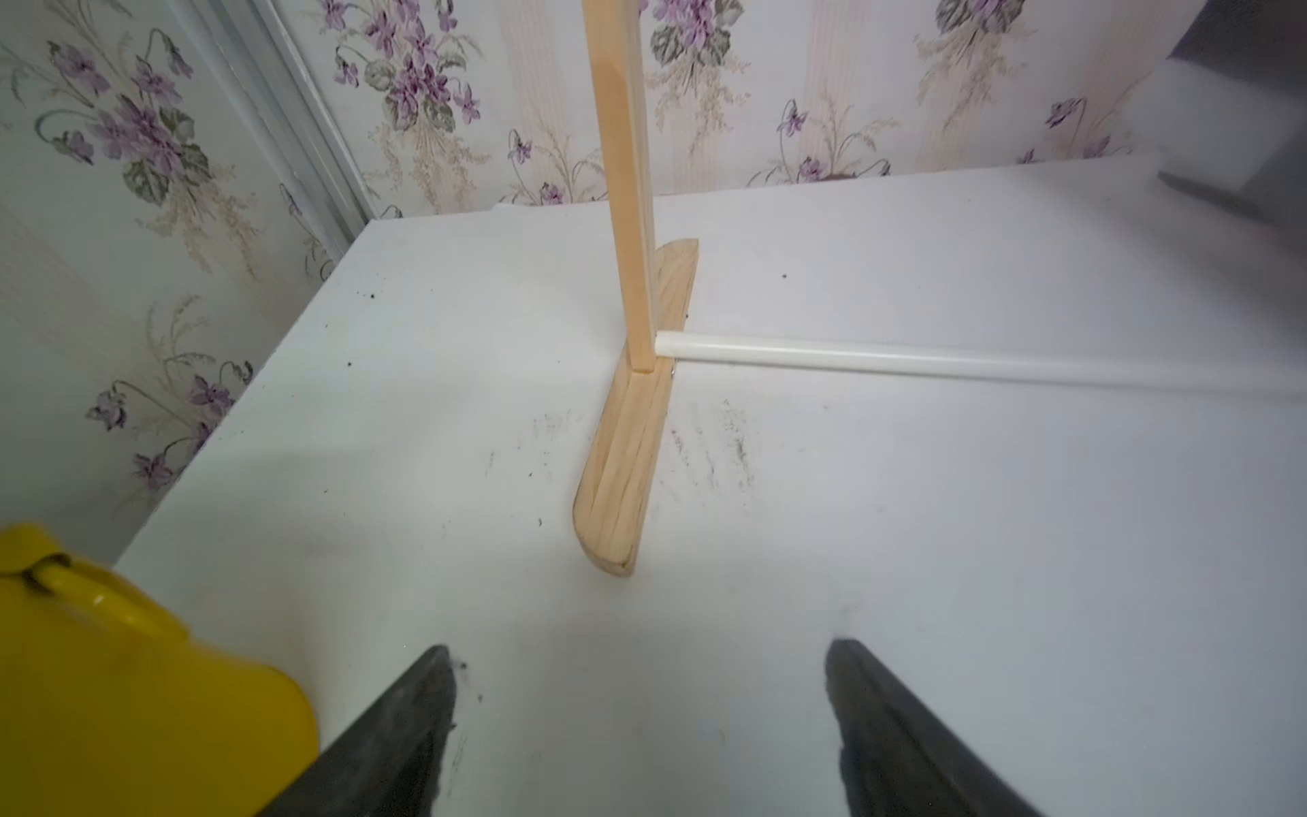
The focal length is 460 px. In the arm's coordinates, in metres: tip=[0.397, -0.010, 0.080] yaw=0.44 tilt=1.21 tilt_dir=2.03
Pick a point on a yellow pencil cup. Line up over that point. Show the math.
Yellow pencil cup: pixel (106, 673)
Going straight down, the gripper lands at: (662, 733)
Gap right in the image: about -0.126 m
Gap up in the image: about 0.002 m
Image right, in the arm's axes = (cos(yaw), sin(yaw)) = (cos(0.44), sin(0.44)) = (0.905, 0.426)
Image up, in the arm's axes = (-sin(yaw), cos(yaw)) = (-0.426, 0.905)
Move = gap right * image right + gap up * image up = -0.126 * (0.905, 0.426) + 0.002 * (-0.426, 0.905) = (-0.115, -0.052) m
Goal = tip + move = (0.397, -0.010) + (-0.115, -0.052) = (0.282, -0.062) m
Length of the move = sqrt((-0.115)^2 + (-0.052)^2) = 0.126 m
Lined up before moving (within 0.02 m)? 0.126 >= 0.02, so no
